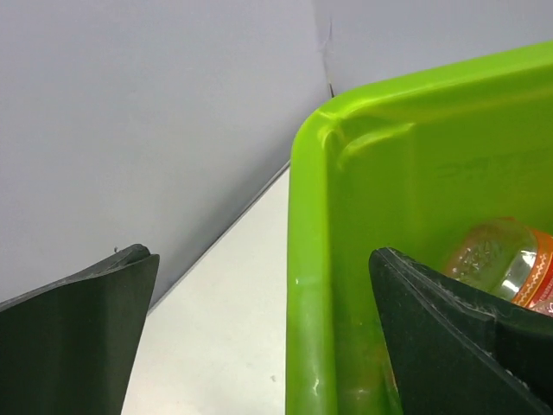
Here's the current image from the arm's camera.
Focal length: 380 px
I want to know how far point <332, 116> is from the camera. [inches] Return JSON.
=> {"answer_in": 7.5}
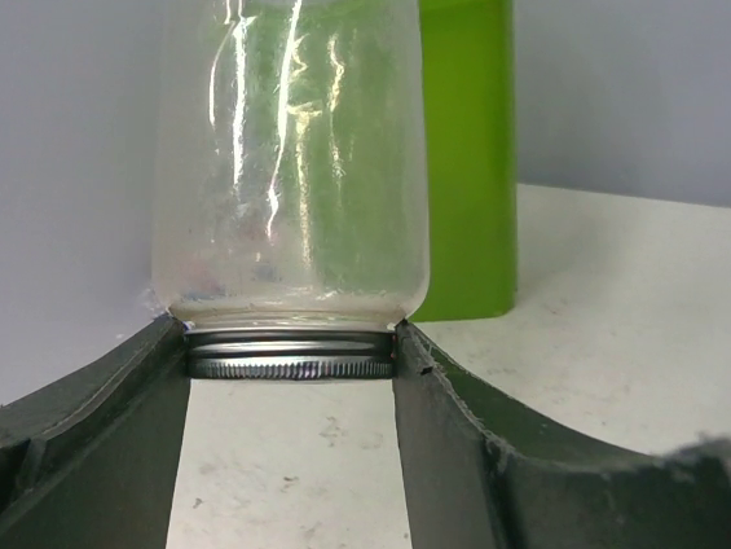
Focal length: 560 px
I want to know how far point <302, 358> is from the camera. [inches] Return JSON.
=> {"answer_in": 4.8}
